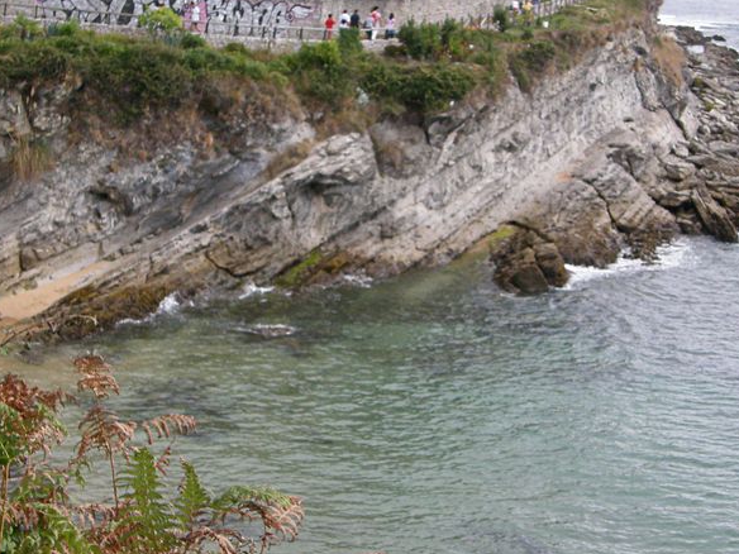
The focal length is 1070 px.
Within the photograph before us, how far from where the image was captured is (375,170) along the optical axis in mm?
39862

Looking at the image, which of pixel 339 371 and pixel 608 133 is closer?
pixel 339 371

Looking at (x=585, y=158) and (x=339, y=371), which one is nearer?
(x=339, y=371)

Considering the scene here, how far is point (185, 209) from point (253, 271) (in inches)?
122

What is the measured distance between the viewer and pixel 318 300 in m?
35.7

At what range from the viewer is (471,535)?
21.5 m

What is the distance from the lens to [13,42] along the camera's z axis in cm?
3342

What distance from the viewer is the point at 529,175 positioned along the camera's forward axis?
4634 centimetres

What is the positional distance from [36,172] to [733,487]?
22082mm

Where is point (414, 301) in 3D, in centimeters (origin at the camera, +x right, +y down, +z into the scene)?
(152, 83, 3629)

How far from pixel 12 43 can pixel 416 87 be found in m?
15.2

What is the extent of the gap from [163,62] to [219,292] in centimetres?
791

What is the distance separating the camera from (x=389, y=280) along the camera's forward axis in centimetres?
3866

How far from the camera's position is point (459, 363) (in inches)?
1215

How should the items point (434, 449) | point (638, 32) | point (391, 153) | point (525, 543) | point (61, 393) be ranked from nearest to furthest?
point (61, 393), point (525, 543), point (434, 449), point (391, 153), point (638, 32)

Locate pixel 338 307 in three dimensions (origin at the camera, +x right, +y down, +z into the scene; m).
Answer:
(-1.02, 1.01, 35.07)

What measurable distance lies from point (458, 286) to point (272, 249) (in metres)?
6.79

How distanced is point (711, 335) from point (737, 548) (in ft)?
45.6

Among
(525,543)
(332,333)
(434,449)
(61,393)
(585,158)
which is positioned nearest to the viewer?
(61,393)

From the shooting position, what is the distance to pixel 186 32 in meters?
37.8

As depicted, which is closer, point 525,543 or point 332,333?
point 525,543

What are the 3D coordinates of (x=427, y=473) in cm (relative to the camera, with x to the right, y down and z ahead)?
(129, 439, 2407)

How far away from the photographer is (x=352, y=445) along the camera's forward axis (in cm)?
2506
